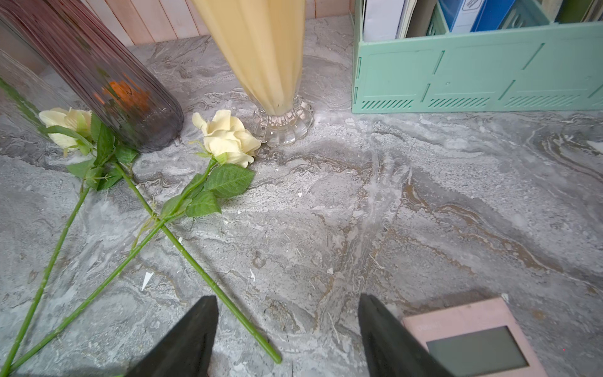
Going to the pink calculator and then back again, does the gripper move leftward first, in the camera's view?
no
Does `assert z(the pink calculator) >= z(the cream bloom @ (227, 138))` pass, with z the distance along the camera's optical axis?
no
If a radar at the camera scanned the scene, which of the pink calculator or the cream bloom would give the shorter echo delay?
the pink calculator
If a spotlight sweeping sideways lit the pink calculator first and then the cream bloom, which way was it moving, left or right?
left
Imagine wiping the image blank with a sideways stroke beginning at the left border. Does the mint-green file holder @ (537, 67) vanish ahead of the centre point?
no
